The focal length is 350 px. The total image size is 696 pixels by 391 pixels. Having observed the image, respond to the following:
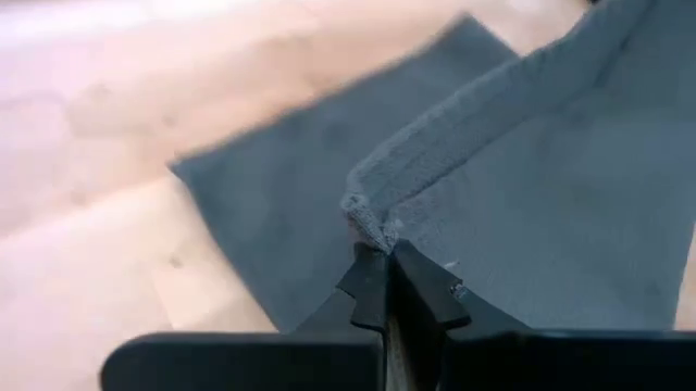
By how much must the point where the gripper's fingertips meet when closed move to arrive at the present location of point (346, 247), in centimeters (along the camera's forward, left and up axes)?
(11.5, 1.3, -1.2)

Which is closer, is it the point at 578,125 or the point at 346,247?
the point at 346,247

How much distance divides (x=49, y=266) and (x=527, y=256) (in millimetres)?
288

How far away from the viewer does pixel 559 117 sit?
29.8cm

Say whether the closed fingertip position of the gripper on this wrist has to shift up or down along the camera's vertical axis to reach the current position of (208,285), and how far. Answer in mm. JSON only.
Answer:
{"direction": "down", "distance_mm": 30}

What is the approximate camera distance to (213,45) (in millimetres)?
279

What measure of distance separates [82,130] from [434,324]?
0.253 m

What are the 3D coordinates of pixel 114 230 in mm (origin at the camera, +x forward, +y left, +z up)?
(200, 136, -18)

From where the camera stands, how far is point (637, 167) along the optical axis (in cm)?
28.0

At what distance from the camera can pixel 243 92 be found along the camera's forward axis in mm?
266

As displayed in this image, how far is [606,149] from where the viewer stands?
0.946 ft

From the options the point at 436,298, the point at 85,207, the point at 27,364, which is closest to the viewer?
the point at 436,298

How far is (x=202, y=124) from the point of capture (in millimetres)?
245

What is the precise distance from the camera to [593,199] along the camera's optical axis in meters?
0.268

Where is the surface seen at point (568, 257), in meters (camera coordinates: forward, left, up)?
(0.246, -0.153, -0.042)

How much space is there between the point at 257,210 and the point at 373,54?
186mm

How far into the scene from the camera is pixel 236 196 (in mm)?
229

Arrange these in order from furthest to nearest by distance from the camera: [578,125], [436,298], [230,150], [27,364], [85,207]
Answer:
1. [578,125]
2. [230,150]
3. [85,207]
4. [27,364]
5. [436,298]

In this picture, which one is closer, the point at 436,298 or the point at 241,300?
the point at 436,298

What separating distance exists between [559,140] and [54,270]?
0.356 meters

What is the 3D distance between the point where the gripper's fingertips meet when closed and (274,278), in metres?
0.119

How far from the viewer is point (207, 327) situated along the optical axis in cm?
19.1

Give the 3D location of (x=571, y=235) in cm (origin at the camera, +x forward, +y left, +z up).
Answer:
(25.3, -16.0, -2.6)

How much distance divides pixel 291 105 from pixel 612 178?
26.0cm

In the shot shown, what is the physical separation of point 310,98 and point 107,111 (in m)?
0.140

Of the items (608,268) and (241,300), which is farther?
(608,268)

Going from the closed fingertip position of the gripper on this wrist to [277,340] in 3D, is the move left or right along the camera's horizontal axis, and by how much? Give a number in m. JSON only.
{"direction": "left", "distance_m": 0.017}
